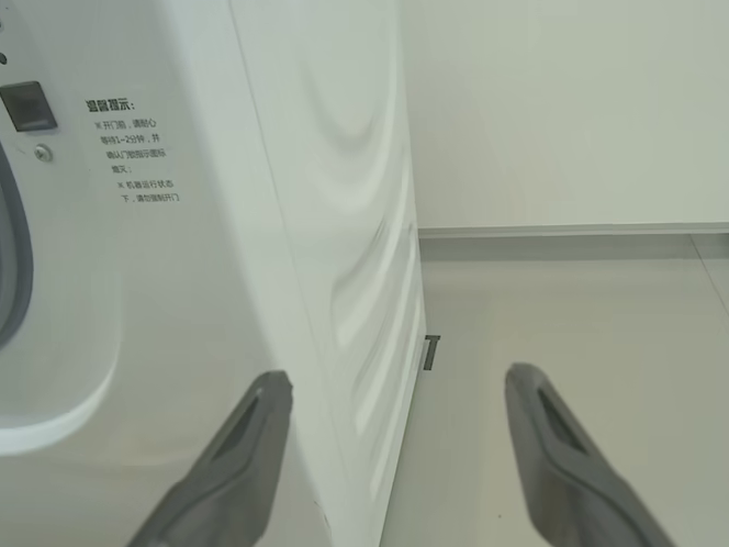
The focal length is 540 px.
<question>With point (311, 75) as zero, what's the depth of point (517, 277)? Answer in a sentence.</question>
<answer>Point (517, 277) is farther from the camera than point (311, 75) by 56.8cm.</answer>
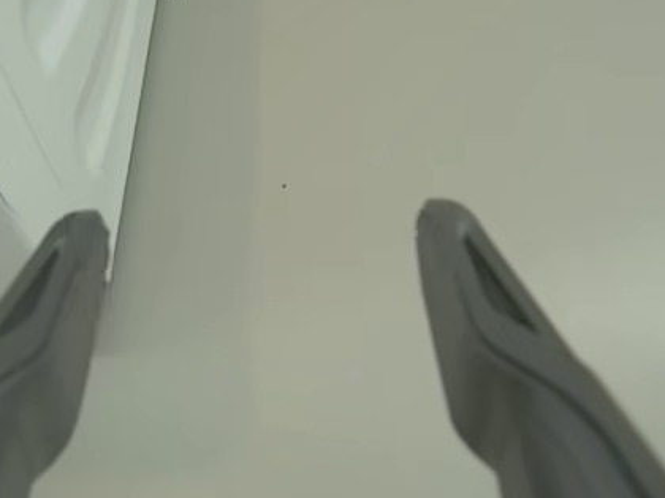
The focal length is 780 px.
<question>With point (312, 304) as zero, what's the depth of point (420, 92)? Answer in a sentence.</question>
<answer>Point (420, 92) is farther from the camera than point (312, 304) by 9.3cm.</answer>
